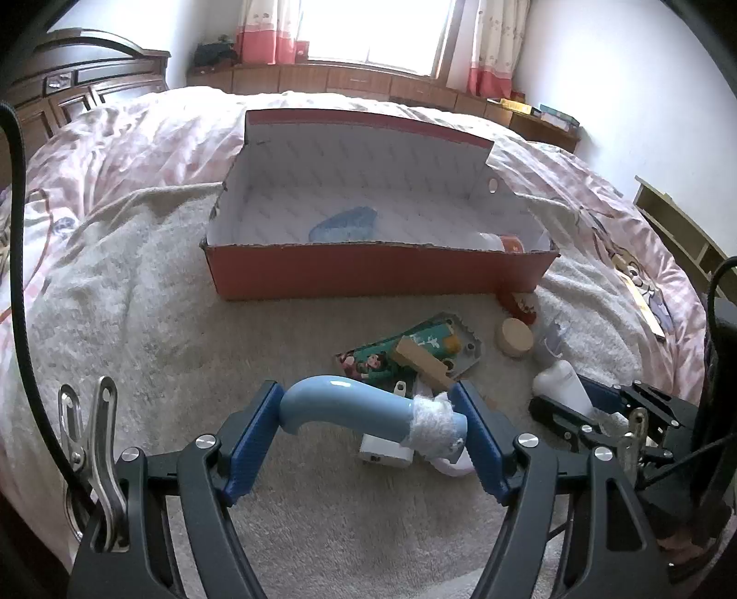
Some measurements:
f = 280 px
Report the depth value at point column 274, row 256. Answer: 6.2 inches.
Is it the case that point column 569, row 115 is closer to the camera than point column 556, row 359? (Y/N) Answer: N
What's the depth to point column 250, row 141? Answer: Close to 9.0 inches.
